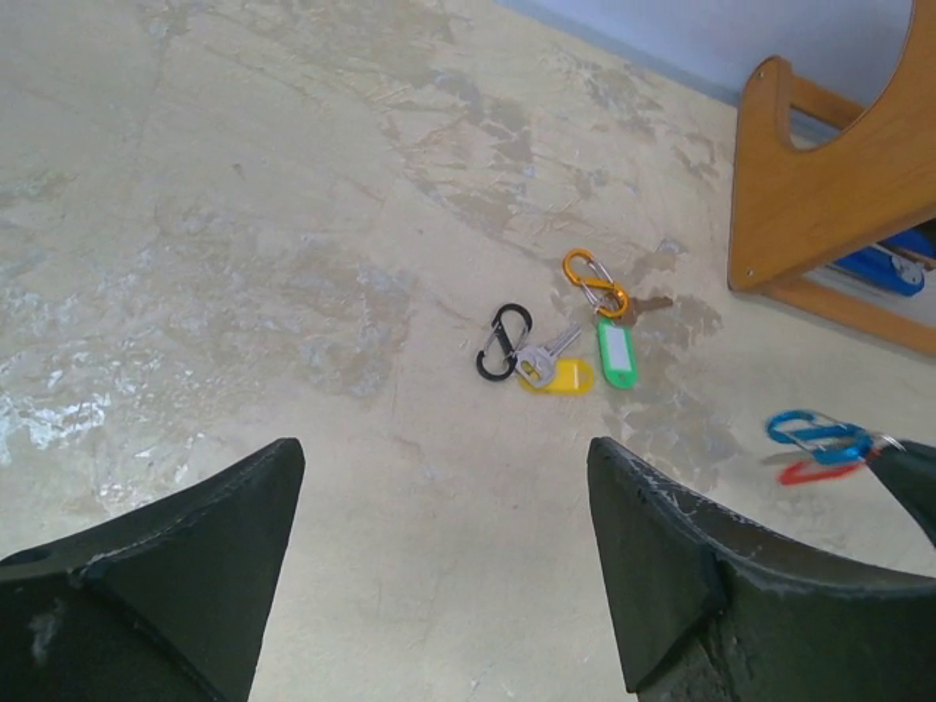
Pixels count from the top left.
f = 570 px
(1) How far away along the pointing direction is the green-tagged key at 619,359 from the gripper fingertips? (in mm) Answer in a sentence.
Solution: Counting only the direction the gripper points, the green-tagged key at 619,359 is ahead of the jaw tips by 151 mm.
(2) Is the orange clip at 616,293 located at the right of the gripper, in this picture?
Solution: Yes.
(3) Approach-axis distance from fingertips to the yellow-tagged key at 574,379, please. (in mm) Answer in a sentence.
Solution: Along the gripper's pointing direction, the yellow-tagged key at 574,379 lies ahead of the fingertips by 138 mm.
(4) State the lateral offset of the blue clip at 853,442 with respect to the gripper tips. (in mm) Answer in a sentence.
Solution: The lateral offset of the blue clip at 853,442 from the gripper fingertips is 159 mm right.
